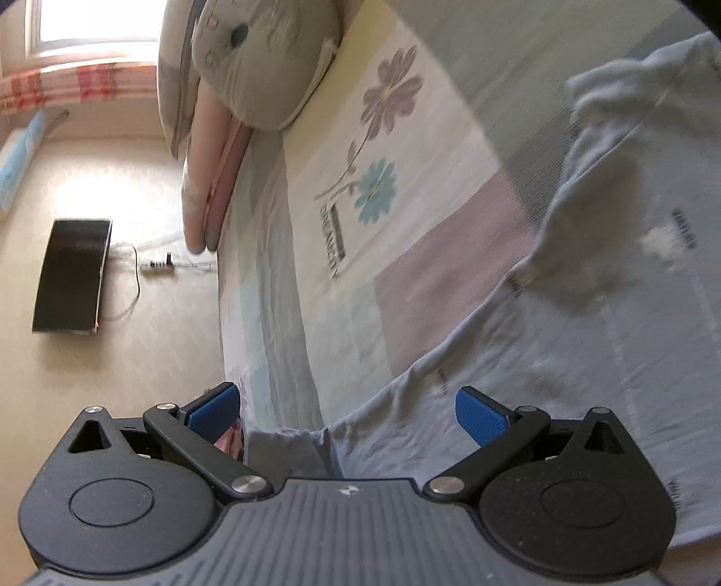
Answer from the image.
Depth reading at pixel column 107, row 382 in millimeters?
I'd estimate 1400mm.
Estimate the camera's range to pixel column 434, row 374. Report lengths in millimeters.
About 237mm from the camera.
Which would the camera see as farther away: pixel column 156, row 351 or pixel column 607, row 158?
Pixel column 156, row 351 sits farther back.
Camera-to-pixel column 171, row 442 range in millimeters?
About 68mm.
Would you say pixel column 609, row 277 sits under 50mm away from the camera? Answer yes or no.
no
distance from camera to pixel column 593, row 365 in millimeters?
134mm or so.
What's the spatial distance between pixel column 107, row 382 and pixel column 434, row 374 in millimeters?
About 1808mm.
